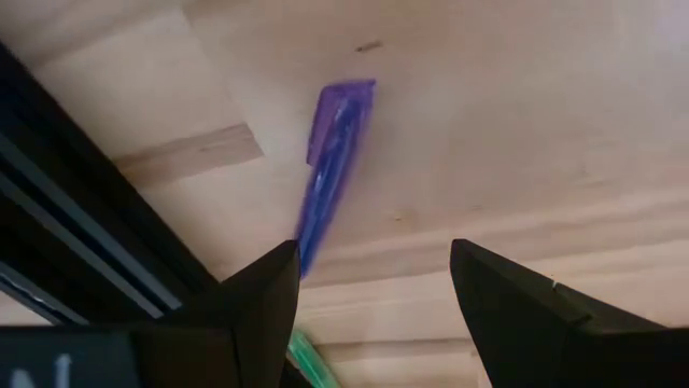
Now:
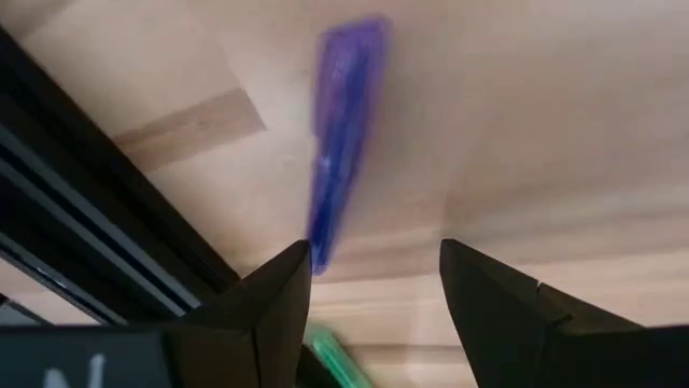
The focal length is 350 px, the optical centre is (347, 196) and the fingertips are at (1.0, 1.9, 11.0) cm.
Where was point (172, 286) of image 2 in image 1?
[159, 293]
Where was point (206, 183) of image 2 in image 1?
[199, 200]
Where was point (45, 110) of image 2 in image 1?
[51, 133]
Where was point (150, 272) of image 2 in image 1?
[137, 279]
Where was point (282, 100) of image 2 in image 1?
[280, 134]
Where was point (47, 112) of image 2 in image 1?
[53, 136]
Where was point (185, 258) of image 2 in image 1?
[171, 267]
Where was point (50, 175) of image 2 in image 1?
[55, 193]
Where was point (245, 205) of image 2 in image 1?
[234, 220]
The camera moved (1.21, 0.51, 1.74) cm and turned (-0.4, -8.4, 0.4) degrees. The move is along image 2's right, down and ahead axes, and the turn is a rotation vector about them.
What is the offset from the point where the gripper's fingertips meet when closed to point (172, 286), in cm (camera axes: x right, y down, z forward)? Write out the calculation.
Match in image 1: (159, 293)
Lens distortion: small
Without the rotation = (159, 293) rotated by (0.4, 8.4, -0.4) degrees = (222, 285)
Disparity in x = 222 - 172 = 50 px
Pixels from centre = 222 - 347 = -125 px
Depth = (focal length × move right - pixels from centre × move ahead) / disparity = (350 × 1.21 - (-125) × 1.74) / 50 = (423.5 - (-217.5)) / 50 = 641 / 50 = 12.8 cm
Right of the camera = (x - centre x) × depth / focal length = (172 - 347) × 12.8 / 350 = -6.4 cm
Down from the camera = (y - centre y) × depth / focal length = (286 - 196) × 12.8 / 350 = 3.3 cm
Offset = (right, down, depth) - fingertips = (-6.4, 3.3, 12.8) - (1.0, 1.9, 11.0) = (-7.4, 1.4, 1.8) cm
Is that point where the fingertips would close? no
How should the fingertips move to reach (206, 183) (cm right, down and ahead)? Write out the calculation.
Match in image 1: (199, 200)
Lens distortion: small
Without the rotation = (199, 200) rotated by (0.4, 8.4, -0.4) degrees = (256, 198)
Disparity in x = 256 - 206 = 50 px
Pixels from centre = 256 - 347 = -91 px
Depth = (focal length × move right - pixels from centre × move ahead) / disparity = (350 × 1.21 - (-91) × 1.74) / 50 = (423.5 - (-158.34)) / 50 = 581.84 / 50 = 11.6 cm
Right of the camera = (x - centre x) × depth / focal length = (206 - 347) × 11.6 / 350 = -4.7 cm
Down from the camera = (y - centre y) × depth / focal length = (183 - 196) × 11.6 / 350 = -0.4 cm
Offset = (right, down, depth) - fingertips = (-4.7, -0.4, 11.6) - (1.0, 1.9, 11.0) = (-5.7, -2.3, 0.6) cm
Is that point where the fingertips would close? no
